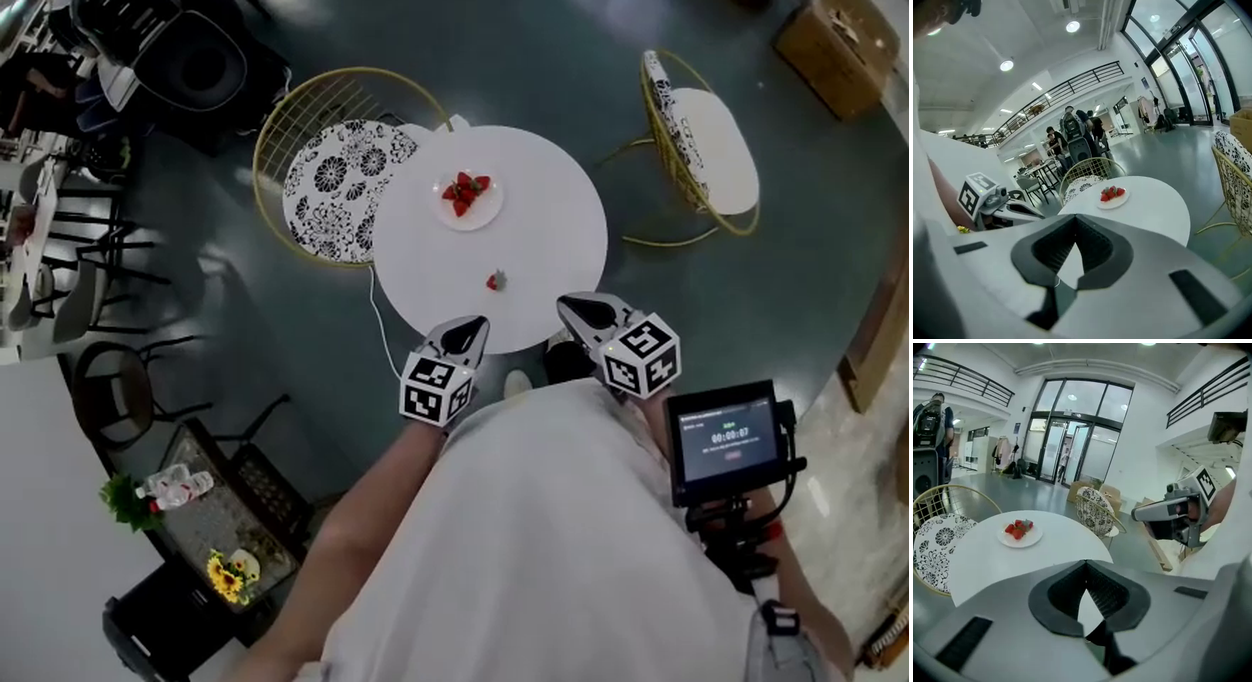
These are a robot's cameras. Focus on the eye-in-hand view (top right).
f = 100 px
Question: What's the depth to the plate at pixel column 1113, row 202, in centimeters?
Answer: 37.2cm

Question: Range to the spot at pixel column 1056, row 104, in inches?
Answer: 150.4in

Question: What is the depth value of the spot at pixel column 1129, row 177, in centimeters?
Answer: 48.1cm

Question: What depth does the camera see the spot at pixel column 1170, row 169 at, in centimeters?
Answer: 137.9cm

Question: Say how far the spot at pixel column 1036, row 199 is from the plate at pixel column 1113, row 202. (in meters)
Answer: 2.697m

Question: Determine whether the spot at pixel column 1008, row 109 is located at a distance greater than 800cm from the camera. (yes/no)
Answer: No

